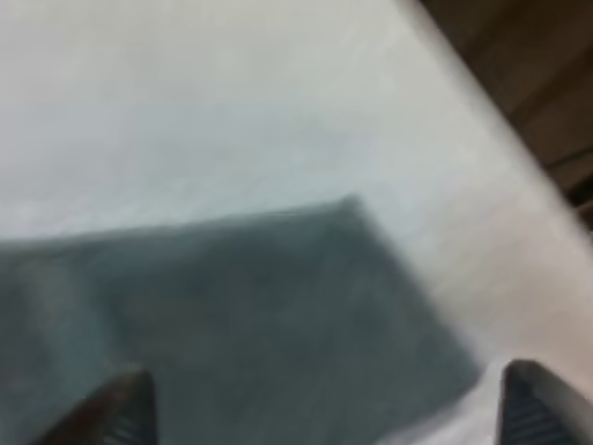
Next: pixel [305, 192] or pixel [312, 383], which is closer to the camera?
pixel [312, 383]
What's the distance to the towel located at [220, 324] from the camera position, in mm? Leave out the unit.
347
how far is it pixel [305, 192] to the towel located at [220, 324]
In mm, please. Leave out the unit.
124
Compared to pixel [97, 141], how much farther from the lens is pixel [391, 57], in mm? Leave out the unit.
228
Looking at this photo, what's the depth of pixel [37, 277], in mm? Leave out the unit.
311
